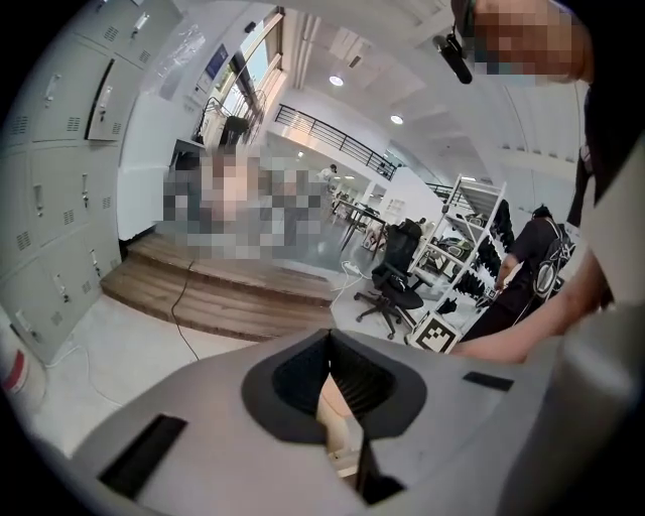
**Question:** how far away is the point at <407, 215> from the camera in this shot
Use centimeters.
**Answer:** 511.7 cm.

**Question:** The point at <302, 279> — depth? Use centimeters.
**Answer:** 139.3 cm, roughly.

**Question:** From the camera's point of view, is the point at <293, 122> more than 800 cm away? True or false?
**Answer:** False

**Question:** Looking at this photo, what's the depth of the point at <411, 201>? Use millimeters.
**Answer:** 5078 mm or so.

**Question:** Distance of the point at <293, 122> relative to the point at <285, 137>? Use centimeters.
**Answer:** Straight line: 68.1 cm.

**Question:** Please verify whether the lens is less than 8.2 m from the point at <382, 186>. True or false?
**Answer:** True

